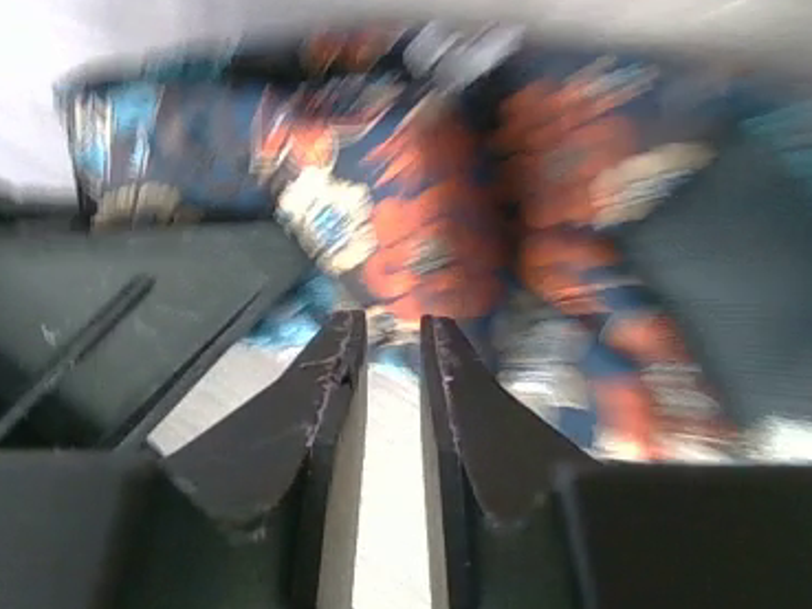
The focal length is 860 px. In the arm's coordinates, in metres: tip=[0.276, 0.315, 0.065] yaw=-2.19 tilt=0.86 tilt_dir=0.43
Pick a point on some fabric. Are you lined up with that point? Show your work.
Fabric: at (483, 176)
Going straight down, the gripper lands at: (488, 279)
Gap right in the picture ≈ -0.008 m
Gap up in the picture ≈ 0.016 m
Picture right, in the arm's axes = (cos(yaw), sin(yaw)) = (cos(-2.19), sin(-2.19)) = (-0.580, -0.814)
Picture up, in the arm's axes = (-sin(yaw), cos(yaw)) = (0.814, -0.580)
Move = gap right × picture right + gap up × picture up = -0.008 × (-0.580, -0.814) + 0.016 × (0.814, -0.580) = (0.018, -0.003) m
Target = tip + move = (0.276, 0.315) + (0.018, -0.003) = (0.294, 0.312) m
Length of the move = √(0.018² + (-0.003)²) = 0.018 m
Lined up (within 0.02 m)? 0.018 < 0.02, so yes
